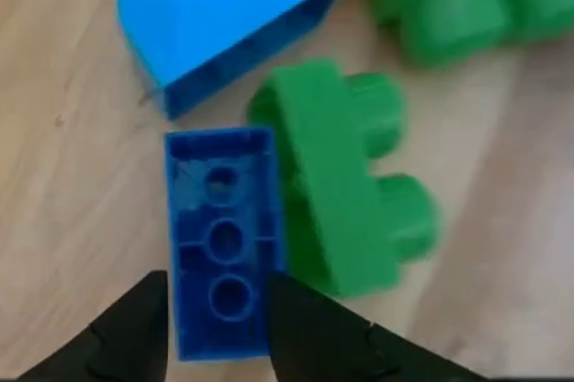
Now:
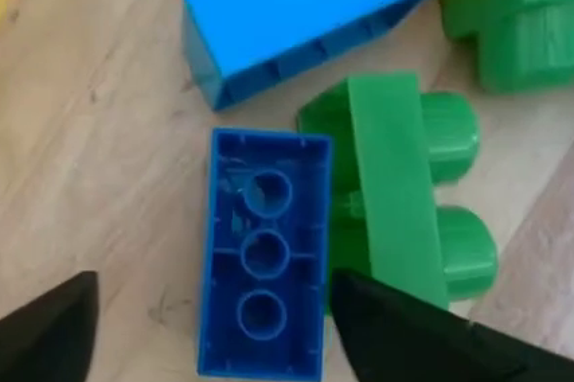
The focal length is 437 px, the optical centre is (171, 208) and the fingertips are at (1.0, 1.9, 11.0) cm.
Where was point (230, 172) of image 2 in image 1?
[186, 172]
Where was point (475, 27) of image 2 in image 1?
[393, 11]
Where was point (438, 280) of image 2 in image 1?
[384, 247]
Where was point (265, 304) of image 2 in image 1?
[233, 288]
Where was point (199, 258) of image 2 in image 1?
[168, 254]
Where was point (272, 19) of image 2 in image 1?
[200, 28]
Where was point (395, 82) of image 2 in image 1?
[318, 70]
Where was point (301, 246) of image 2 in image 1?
[259, 229]
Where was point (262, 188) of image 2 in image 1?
[220, 181]
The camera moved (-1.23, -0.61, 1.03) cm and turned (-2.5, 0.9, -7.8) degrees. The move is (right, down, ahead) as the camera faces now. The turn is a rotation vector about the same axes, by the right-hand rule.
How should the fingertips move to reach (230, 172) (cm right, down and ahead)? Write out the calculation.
In image 1: (186, 172)
Lens distortion: small
With the camera's turn undone = (186, 172) rotated by (2.5, -0.9, 7.8) degrees = (185, 155)
Disparity in x = 185 - 230 = -45 px
Pixels from centre = 185 - 171 = 14 px
Depth = (focal length * move right - pixels from centre * move ahead) / disparity = (437 * (-1.23) - 14 * 1.03) / (-45) = (-537.51 - 14.42) / (-45) = -551.93 / (-45) = 12.3 cm
Right of the camera = (x - centre x) * depth / focal length = (230 - 171) * 12.3 / 437 = 1.7 cm
Down from the camera = (y - centre y) * depth / focal length = (172 - 208) * 12.3 / 437 = -1.0 cm
Offset = (right, down, depth) - fingertips = (1.7, -1.0, 12.3) - (1.0, 1.9, 11.0) = (0.7, -2.9, 1.3) cm
Between the fingers? no
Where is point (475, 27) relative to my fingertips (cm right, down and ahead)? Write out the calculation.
In image 1: (393, 11)
Lens distortion: small
With the camera's turn undone = (393, 11) rotated by (2.5, -0.9, 7.8) degrees = (415, 22)
Disparity in x = 415 - 475 = -60 px
Pixels from centre = 415 - 171 = 244 px
Depth = (focal length * move right - pixels from centre * move ahead) / disparity = (437 * (-1.23) - 244 * 1.03) / (-60) = (-537.51 - 251.32) / (-60) = -788.83 / (-60) = 13.1 cm
Right of the camera = (x - centre x) * depth / focal length = (475 - 171) * 13.1 / 437 = 9.1 cm
Down from the camera = (y - centre y) * depth / focal length = (27 - 208) * 13.1 / 437 = -5.4 cm
Offset = (right, down, depth) - fingertips = (9.1, -5.4, 13.1) - (1.0, 1.9, 11.0) = (8.1, -7.3, 2.1) cm
Between the fingers? no
